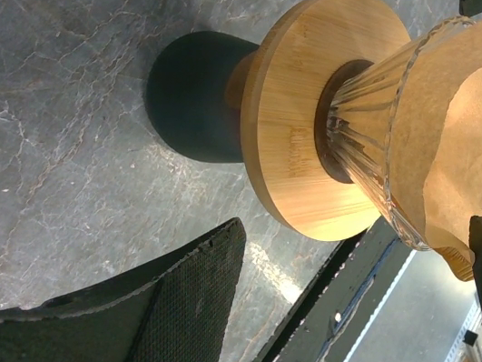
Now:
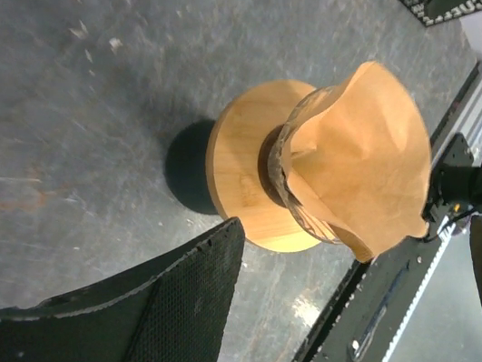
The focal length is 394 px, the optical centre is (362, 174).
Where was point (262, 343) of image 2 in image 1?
[243, 316]
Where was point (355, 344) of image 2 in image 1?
[338, 316]
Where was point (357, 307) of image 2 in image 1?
[345, 278]
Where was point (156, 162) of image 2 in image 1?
[134, 80]
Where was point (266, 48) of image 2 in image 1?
out of view
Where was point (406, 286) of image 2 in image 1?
[395, 257]
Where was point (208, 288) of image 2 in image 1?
on the gripper
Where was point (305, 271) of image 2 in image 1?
[299, 236]
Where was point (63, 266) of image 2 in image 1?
out of view
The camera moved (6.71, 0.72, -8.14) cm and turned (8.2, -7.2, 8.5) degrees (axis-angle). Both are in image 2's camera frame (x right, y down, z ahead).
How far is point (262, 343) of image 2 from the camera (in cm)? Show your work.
Same point in image 1: (243, 316)
Lens distortion: small
Corrected for the turn = (243, 316) rotated by (-8.2, 7.2, -8.5) degrees = (316, 392)
Shift in x = 316 - 262 = 54 px
Pixels from centre = 316 - 362 = -46 px
Depth = (focal length * move right - pixels from centre * move ahead) / shift = (394 * 6.71 - (-46) * (-8.14)) / 54 = (2643.74 - 374.44) / 54 = 2269.3 / 54 = 42.0 cm
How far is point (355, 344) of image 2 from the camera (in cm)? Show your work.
Same point in image 1: (338, 316)
Lens distortion: small
Corrected for the turn = (338, 316) rotated by (-8.2, 7.2, -8.5) degrees = (415, 383)
Shift in x = 415 - 355 = 60 px
Pixels from centre = 415 - 362 = 53 px
Depth = (focal length * move right - pixels from centre * move ahead) / shift = (394 * 6.71 - 53 * (-8.14)) / 60 = (2643.74 - (-431.42)) / 60 = 3075.16 / 60 = 51.3 cm
